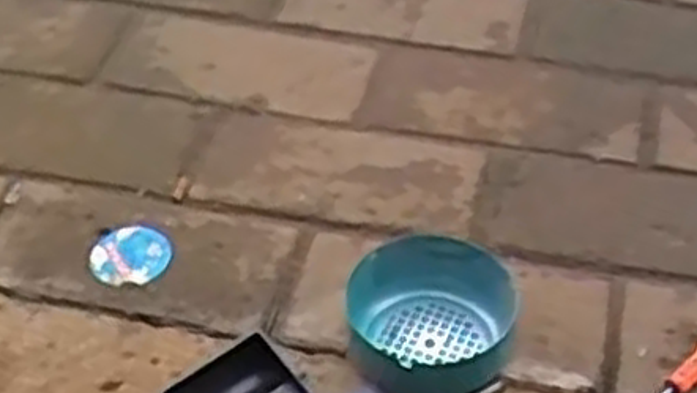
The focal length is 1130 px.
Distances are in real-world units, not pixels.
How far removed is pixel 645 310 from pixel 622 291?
3.3 centimetres

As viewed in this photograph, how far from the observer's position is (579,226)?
1.129 metres

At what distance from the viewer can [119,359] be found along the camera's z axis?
39.84 inches

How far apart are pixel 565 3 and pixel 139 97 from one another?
22.27 inches

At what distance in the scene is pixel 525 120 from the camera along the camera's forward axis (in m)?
1.280

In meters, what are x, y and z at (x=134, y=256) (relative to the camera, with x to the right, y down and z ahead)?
(-0.207, 0.058, 1.105)

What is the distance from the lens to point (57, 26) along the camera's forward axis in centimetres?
139.9

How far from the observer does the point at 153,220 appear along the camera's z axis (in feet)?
3.750

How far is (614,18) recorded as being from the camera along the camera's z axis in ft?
4.746

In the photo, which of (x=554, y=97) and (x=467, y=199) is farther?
(x=554, y=97)

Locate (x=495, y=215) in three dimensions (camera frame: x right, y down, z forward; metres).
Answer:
(0.147, 0.019, 1.121)

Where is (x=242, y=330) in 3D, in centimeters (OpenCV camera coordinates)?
(-9.7, 12.2, 103.2)

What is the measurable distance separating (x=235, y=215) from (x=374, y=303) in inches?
7.69

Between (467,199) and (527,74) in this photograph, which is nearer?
(467,199)

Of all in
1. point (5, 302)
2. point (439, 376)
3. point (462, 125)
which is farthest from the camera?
point (462, 125)

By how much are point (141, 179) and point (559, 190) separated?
44.8 cm

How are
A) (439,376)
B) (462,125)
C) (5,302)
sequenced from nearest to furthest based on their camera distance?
(439,376) < (5,302) < (462,125)

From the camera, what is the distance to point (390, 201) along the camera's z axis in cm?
115.8

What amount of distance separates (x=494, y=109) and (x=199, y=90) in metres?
0.342

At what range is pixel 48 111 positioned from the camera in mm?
1292

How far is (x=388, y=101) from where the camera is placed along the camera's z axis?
1324mm

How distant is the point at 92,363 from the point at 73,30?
525mm

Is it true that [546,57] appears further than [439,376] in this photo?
Yes
